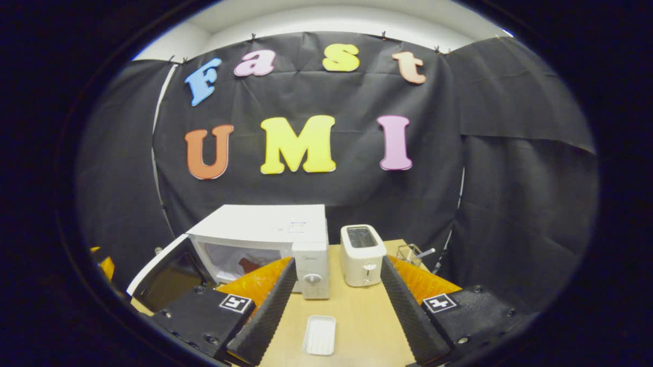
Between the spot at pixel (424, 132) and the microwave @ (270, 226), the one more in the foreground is the microwave @ (270, 226).
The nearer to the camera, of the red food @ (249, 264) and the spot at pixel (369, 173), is the red food @ (249, 264).
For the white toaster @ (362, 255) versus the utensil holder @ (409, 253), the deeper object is the utensil holder.
